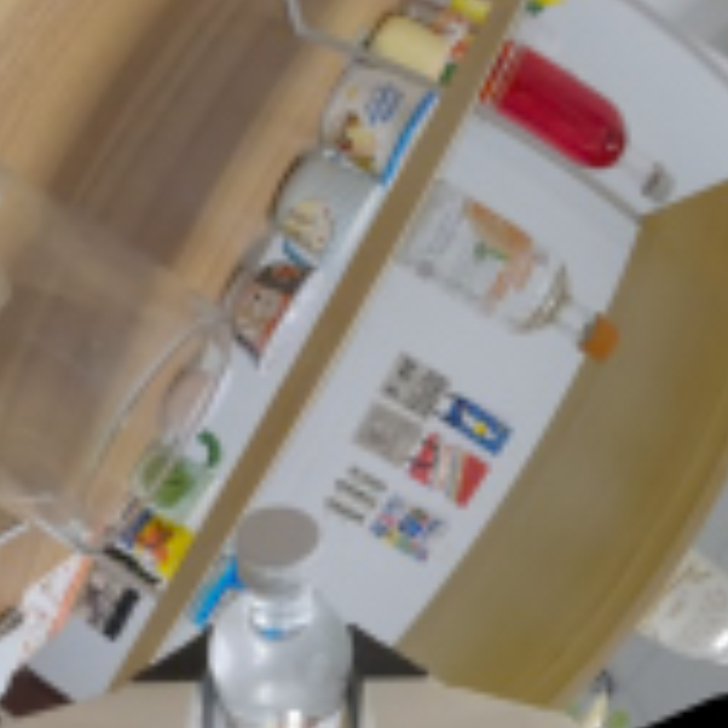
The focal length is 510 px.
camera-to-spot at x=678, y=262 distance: 10.8 inches
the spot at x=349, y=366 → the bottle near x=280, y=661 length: 75.0 inches
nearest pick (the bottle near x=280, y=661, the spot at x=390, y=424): The bottle near x=280, y=661
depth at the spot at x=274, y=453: 6.4 inches
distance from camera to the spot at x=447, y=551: 80.5 inches
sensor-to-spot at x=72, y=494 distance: 2.9 inches
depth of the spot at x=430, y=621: 13.5 inches
